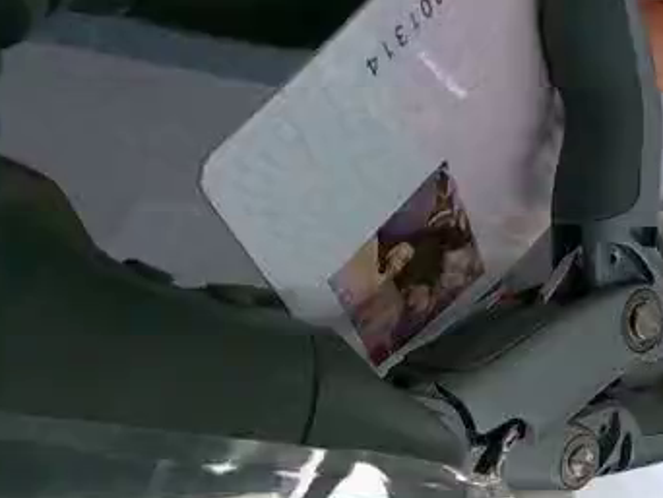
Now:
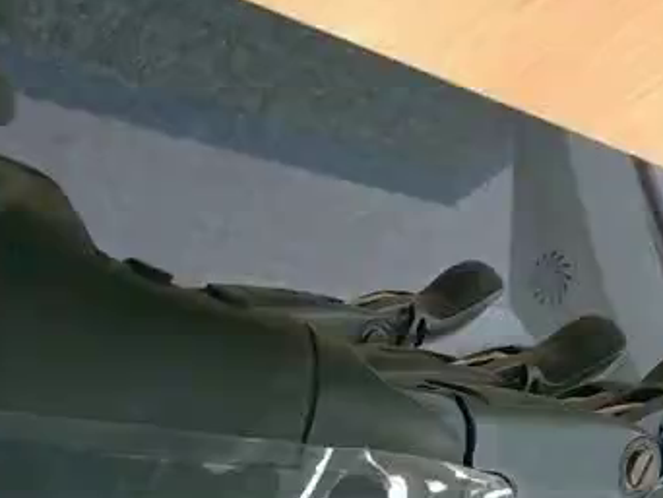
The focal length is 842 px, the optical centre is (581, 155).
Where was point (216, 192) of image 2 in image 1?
[131, 110]
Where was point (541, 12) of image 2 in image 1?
out of view
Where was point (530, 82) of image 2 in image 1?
out of view
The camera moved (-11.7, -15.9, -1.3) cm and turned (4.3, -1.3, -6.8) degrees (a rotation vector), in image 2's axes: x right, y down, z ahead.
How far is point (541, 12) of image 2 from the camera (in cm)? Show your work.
In image 1: out of view, so can't triangulate
Estimated depth ≈ 42.3 cm
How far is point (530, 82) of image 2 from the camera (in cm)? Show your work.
In image 1: out of view, so can't triangulate
Estimated depth ≈ 47.4 cm
